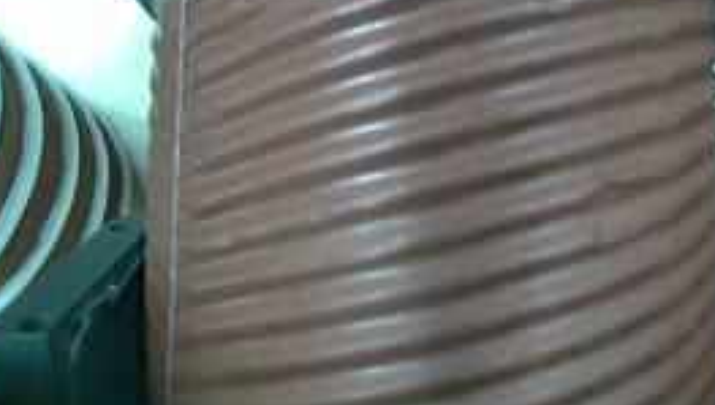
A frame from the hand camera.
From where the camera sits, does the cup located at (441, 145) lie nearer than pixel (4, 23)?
Yep.
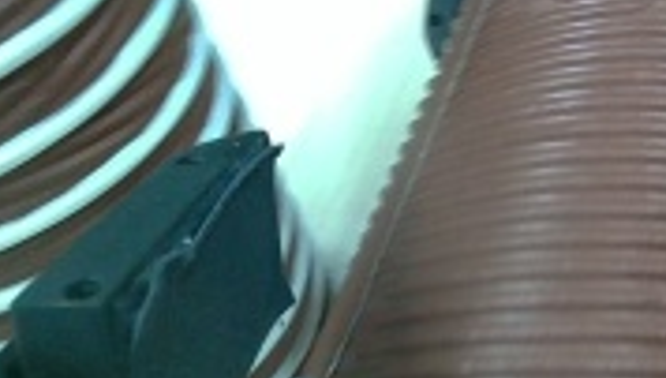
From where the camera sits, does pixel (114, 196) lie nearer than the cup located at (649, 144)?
Nope.
